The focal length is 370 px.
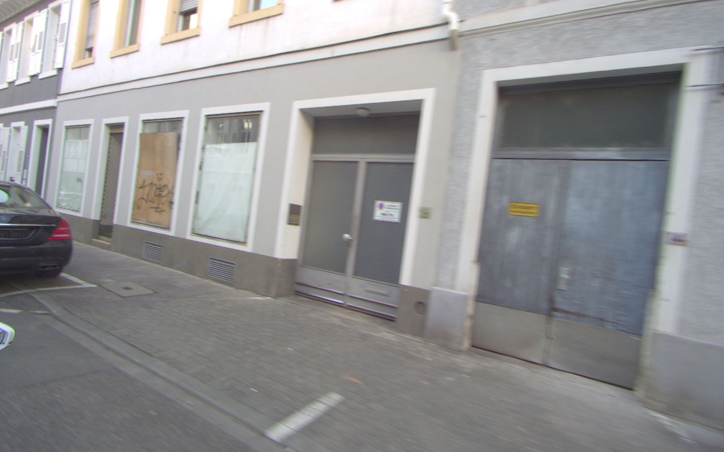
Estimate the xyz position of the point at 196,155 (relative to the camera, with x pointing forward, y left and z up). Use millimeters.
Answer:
(7806, 3506, 1630)

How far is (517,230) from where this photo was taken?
469 cm

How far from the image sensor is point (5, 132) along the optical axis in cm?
1414

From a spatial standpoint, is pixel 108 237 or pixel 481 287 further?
pixel 108 237

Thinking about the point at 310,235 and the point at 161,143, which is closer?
the point at 310,235

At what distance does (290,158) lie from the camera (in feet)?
21.0

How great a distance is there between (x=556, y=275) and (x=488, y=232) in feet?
3.08

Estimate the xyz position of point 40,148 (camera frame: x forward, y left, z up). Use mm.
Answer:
(12826, 11144, 2904)

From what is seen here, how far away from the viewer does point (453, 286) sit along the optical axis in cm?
484

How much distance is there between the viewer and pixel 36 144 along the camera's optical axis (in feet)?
41.8

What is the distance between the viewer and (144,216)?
8.77m

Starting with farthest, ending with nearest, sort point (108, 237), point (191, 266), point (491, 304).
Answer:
point (108, 237) > point (191, 266) > point (491, 304)

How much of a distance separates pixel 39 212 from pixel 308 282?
4.09 meters

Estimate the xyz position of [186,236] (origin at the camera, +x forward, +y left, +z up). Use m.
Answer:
(7.84, 3.72, -0.01)

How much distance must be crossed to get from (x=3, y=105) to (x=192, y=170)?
42.2 ft

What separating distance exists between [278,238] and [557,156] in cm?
441

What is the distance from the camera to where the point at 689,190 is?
3.70 m

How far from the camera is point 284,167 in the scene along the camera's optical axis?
6.47 m

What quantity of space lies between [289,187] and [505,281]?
3.78 m

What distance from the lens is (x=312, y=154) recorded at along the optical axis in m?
6.73

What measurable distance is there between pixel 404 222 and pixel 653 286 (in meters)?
3.11

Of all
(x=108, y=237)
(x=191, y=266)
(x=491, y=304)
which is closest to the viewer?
(x=491, y=304)
